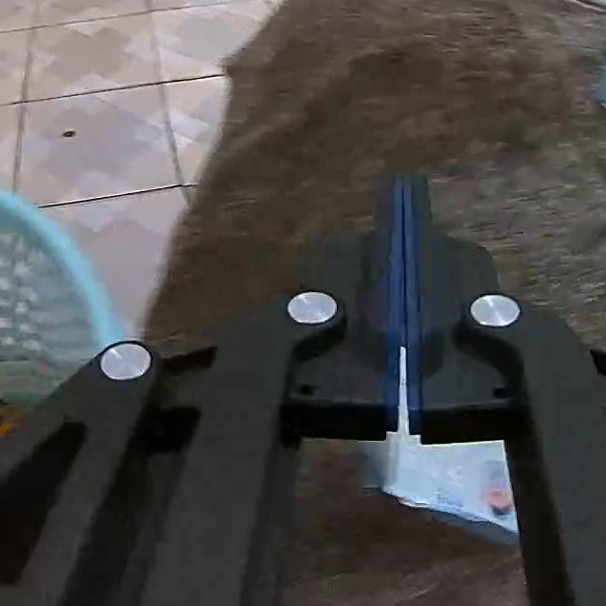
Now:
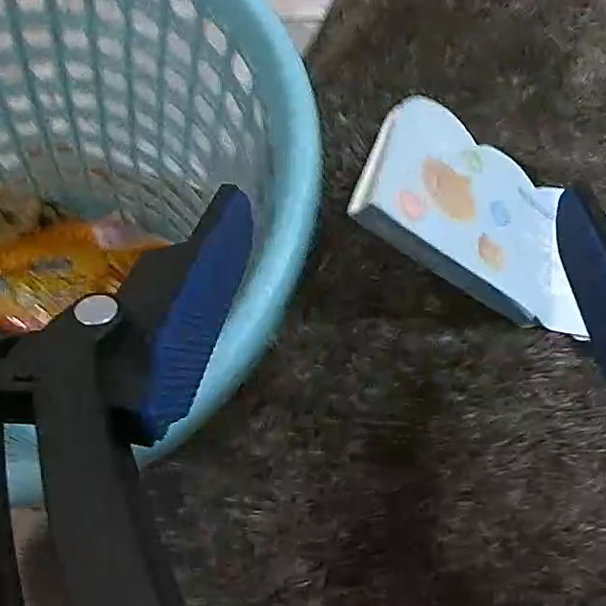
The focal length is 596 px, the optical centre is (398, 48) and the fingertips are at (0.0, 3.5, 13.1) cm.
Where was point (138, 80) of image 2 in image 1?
[29, 308]
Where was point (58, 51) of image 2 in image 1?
out of view
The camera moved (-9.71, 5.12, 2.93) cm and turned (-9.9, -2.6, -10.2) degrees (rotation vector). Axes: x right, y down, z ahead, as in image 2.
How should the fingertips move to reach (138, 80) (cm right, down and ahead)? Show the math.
Same point in image 1: (29, 308)
Lens distortion: too large to triangulate
Depth by eye ≈ 29.6 cm
Right of the camera ≈ -13.9 cm
Down from the camera ≈ 1.7 cm
Offset = (right, down, depth) - fingertips = (-13.9, 1.7, 29.6) - (0.0, 3.5, 13.1) = (-13.9, -1.8, 16.5) cm
Between the fingers? no
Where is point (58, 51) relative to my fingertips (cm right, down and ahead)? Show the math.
Same point in image 1: out of view, so can't triangulate
Depth by eye ≈ 28.6 cm
Right of the camera ≈ -18.5 cm
Down from the camera ≈ 0.1 cm
Offset = (right, down, depth) - fingertips = (-18.5, 0.1, 28.6) - (0.0, 3.5, 13.1) = (-18.5, -3.4, 15.5) cm
Between the fingers? no
